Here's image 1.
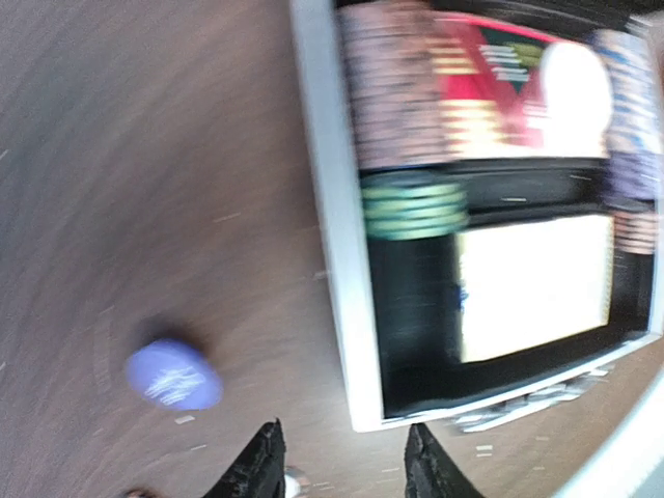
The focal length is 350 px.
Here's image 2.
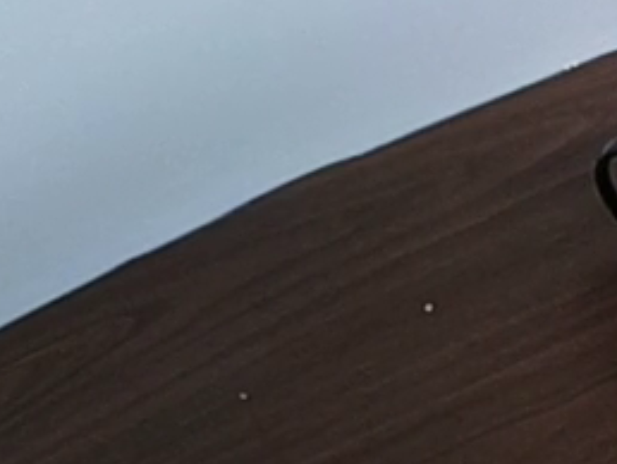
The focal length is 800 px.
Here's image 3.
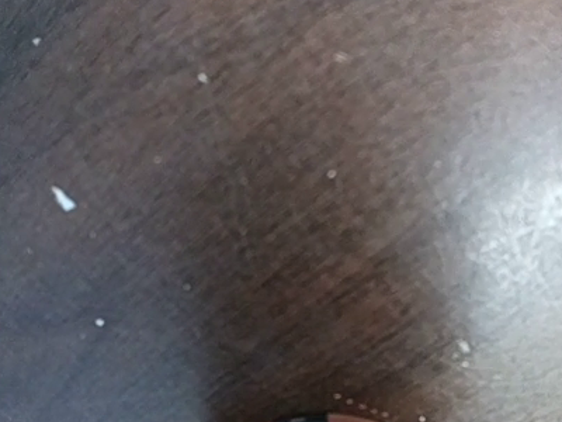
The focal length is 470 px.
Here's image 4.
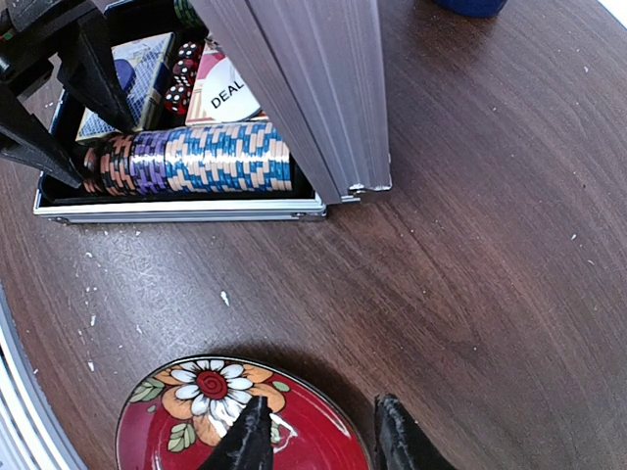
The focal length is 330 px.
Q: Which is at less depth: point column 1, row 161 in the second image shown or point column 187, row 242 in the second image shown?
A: Point column 1, row 161 in the second image shown
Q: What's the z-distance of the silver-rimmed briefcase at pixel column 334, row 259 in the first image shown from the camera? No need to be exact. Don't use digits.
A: Five inches
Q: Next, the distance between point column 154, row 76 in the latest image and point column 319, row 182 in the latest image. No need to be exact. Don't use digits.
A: Six inches
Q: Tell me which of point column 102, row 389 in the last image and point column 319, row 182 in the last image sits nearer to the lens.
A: Point column 319, row 182 in the last image
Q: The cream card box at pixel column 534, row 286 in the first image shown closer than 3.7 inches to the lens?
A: No
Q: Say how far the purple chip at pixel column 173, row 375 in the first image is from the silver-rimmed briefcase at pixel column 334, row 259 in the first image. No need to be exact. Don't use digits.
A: Four inches
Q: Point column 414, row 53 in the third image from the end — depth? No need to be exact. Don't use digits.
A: Twenty inches
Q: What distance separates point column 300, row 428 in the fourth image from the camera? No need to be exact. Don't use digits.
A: Six inches
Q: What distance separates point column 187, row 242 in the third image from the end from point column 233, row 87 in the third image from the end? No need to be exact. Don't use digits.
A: Four inches
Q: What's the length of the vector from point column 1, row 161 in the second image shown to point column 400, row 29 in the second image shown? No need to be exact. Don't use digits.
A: Ten inches
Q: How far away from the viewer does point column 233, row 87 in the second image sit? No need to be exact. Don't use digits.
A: Eighteen inches
